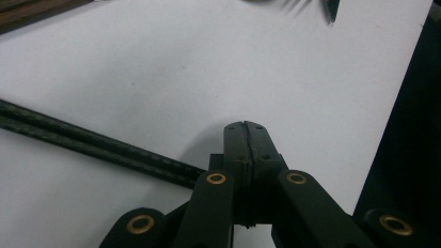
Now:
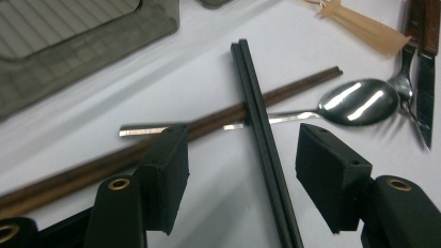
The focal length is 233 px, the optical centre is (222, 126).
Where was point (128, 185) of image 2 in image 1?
on the gripper
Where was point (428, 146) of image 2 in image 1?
[333, 19]
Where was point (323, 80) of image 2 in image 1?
out of view
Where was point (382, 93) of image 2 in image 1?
out of view
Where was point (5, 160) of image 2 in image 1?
out of view
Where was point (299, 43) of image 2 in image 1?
out of view
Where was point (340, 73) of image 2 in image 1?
out of view
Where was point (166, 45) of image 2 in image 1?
out of view
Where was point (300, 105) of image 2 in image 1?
out of view
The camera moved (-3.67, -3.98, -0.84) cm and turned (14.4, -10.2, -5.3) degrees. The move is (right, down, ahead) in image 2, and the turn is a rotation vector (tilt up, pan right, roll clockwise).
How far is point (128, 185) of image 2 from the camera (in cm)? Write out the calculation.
In image 1: it moves with the camera, so can't triangulate
Depth ≈ 6.6 cm
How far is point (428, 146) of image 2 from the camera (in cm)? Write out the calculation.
In image 1: (333, 19)
Lens distortion: small
With the camera's turn undone = (333, 19) rotated by (-14.4, 10.2, 5.3) degrees = (385, 89)
Parallax in y = 89 - 146 = -57 px
Pixels from centre = 89 - 126 = -37 px
Depth = (focal length · move down - pixels from centre · move ahead) / parallax = (233 · (-3.98) - (-37) · (-0.84)) / (-57) = (-927.34 - 31.08) / (-57) = -958.42 / (-57) = 16.8 cm
